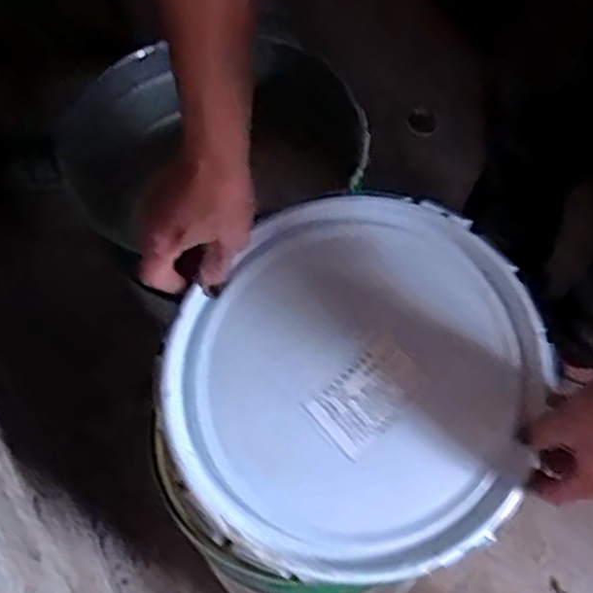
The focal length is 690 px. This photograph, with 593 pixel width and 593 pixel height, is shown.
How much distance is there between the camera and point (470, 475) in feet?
1.647

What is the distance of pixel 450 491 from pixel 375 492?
0.182ft

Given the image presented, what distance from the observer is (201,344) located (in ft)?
1.779

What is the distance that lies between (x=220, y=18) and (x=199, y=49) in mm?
22

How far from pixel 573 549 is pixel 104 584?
0.530 metres

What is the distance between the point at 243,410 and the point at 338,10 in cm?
77.9

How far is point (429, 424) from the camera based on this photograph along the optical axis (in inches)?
20.74

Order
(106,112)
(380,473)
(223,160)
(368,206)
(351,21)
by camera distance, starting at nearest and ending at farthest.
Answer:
(223,160)
(380,473)
(368,206)
(106,112)
(351,21)

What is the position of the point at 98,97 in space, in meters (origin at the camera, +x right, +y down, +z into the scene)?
(-0.204, -0.209, 0.753)

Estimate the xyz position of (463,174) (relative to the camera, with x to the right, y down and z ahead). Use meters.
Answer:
(0.284, -0.208, 1.137)

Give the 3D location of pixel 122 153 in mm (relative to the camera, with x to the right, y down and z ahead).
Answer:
(-194, -163, 812)

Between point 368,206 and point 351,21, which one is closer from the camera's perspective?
point 368,206

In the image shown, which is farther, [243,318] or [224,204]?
[243,318]

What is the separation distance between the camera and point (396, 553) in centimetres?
48.1

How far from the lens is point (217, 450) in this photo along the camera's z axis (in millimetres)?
516

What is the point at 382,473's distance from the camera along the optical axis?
51.3cm

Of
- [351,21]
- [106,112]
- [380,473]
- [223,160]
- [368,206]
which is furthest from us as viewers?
[351,21]

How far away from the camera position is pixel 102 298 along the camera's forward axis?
0.993 metres

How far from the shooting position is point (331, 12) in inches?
42.10

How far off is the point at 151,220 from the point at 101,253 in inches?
5.73

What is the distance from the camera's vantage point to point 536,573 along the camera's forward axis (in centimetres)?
78.5

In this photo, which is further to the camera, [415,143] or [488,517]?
[415,143]

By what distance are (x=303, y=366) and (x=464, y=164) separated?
0.702 metres
